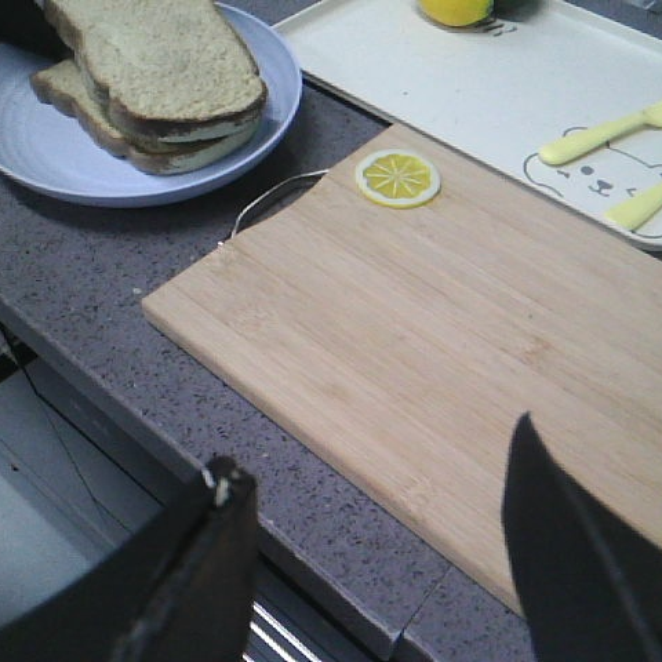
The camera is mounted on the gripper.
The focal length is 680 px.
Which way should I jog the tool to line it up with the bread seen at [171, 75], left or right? left
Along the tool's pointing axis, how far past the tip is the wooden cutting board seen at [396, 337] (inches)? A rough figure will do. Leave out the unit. 10
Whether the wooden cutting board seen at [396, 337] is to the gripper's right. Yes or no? yes
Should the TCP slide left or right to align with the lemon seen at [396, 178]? right
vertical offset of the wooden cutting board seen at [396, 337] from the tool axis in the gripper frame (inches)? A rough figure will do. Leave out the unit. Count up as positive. -3
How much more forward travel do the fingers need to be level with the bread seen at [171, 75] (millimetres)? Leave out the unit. 380
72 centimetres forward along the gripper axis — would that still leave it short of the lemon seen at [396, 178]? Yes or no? no
